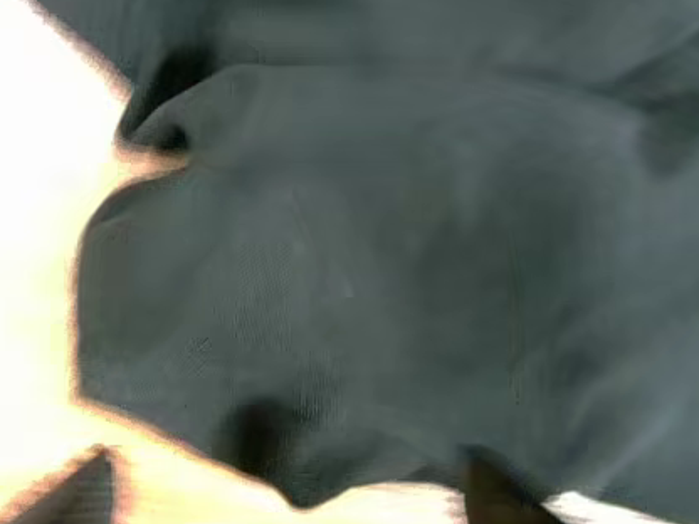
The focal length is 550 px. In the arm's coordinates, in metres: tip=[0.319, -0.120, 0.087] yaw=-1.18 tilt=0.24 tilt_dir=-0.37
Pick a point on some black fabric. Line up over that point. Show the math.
Black fabric: at (478, 246)
Where the gripper would land: (244, 297)
Offset right in the image ≈ 0.084 m
Offset up in the image ≈ 0.016 m
Image right, in the arm's axes = (cos(yaw), sin(yaw)) = (cos(-1.18), sin(-1.18)) = (0.381, -0.925)
Image up, in the arm's axes = (-sin(yaw), cos(yaw)) = (0.925, 0.381)
Move = offset right × image right + offset up × image up = 0.084 × (0.381, -0.925) + 0.016 × (0.925, 0.381) = (0.047, -0.072) m
Target = tip + move = (0.319, -0.120) + (0.047, -0.072) = (0.366, -0.192) m
Length of the move = √(0.047² + (-0.072)²) = 0.086 m
Lined up before the move (within 0.02 m)? 0.086 ≥ 0.02, so no
